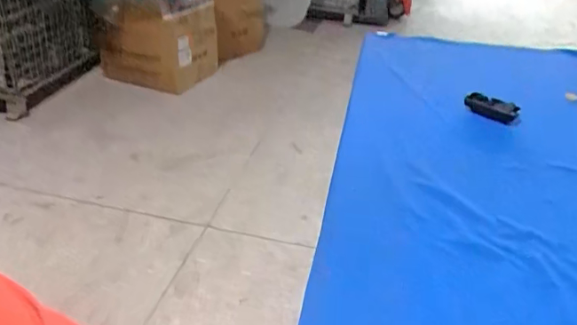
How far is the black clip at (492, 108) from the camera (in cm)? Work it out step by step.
Opposite edges: (464, 98), (518, 116)
Actual size ≈ 12.3 cm
Size in pixels = √((518 − 464)² + (116 − 98)²) = 57 px
Focal length ≈ 510 px
Distance = focal length × actual size ÷ size in pixels = 510 × 12.3 ÷ 57 = 110.1 cm
